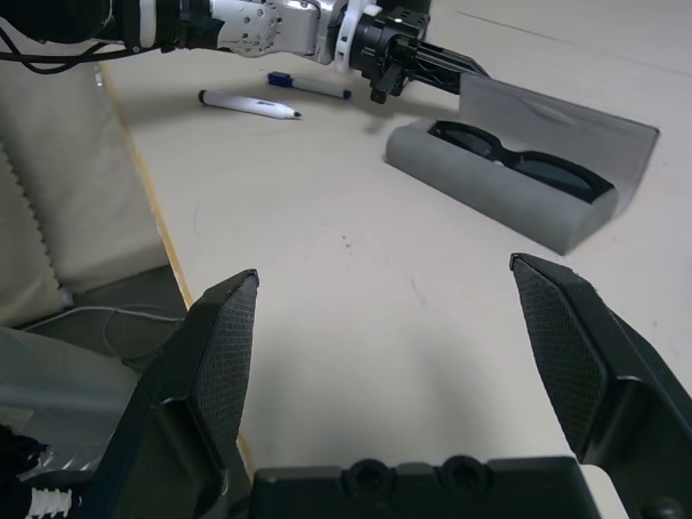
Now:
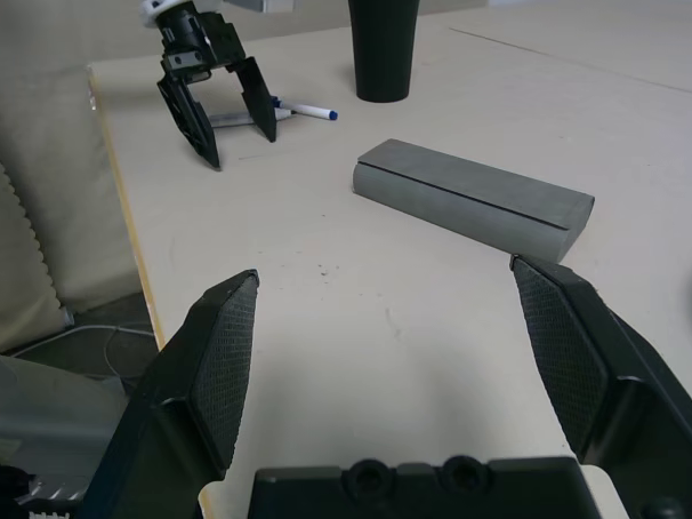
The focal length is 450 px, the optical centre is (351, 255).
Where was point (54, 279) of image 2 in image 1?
[52, 259]
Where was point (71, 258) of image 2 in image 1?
[69, 239]
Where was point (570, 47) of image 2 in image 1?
[580, 33]
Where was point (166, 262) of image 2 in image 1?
[187, 231]
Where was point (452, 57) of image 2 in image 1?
[463, 40]
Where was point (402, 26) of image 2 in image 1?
[419, 5]
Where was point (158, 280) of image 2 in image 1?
[181, 249]
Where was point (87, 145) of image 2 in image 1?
[87, 124]
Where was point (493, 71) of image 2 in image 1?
[505, 55]
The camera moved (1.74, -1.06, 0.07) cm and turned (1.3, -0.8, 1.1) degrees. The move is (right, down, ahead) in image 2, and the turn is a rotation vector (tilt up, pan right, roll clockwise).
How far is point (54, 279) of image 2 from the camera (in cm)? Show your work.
Same point in image 1: (52, 259)
Lens distortion: small
Corrected for the turn = (52, 259) rotated by (-1.3, 0.8, -1.1) degrees = (61, 275)
Parallax in x = 61 - 54 = 7 px, too small to triangulate
Depth by eye ≈ 108.6 cm
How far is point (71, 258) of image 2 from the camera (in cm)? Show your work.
Same point in image 1: (69, 239)
Lens distortion: small
Corrected for the turn = (69, 239) rotated by (-1.3, 0.8, -1.1) degrees = (78, 255)
Parallax in x = 78 - 71 = 7 px, too small to triangulate
Depth by eye ≈ 108.9 cm
